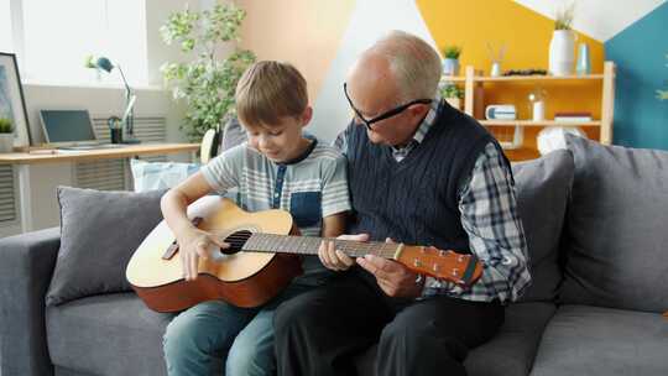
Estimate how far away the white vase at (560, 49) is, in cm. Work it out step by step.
Edges: (562, 29), (561, 75)
True span ~ 33.3 cm
Span in the image = sqrt((562 - 561)**2 + (75 - 29)**2) = 46 px
Focal length ~ 630 px
Depth = focal length * true span / span in the image = 630 * 33.3 / 46 = 456.1 cm
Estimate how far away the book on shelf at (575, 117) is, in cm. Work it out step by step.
Edges: (554, 117), (592, 117)
True span ~ 27.9 cm
Span in the image = 592 - 554 = 38 px
Depth = focal length * true span / span in the image = 630 * 27.9 / 38 = 462.6 cm
